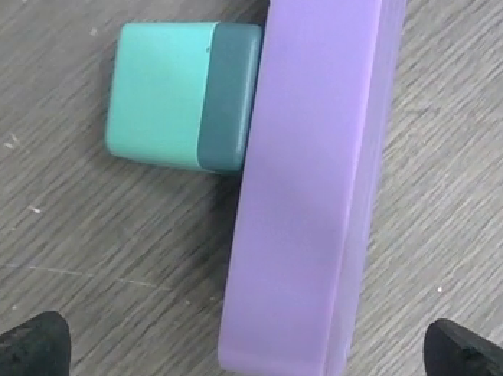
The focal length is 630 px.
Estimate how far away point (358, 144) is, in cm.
16.0
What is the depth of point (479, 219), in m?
0.226
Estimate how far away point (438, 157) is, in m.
0.222
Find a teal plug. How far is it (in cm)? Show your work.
Location: (185, 62)
Endpoints: (172, 166), (192, 23)
Size in the image = √((192 − 172)² + (166 − 23)²) = 144 px
Physical size ≈ 4.0 cm
Distance = focal length × physical size ÷ size in the image = 630 × 4.0 ÷ 144 = 17.5 cm
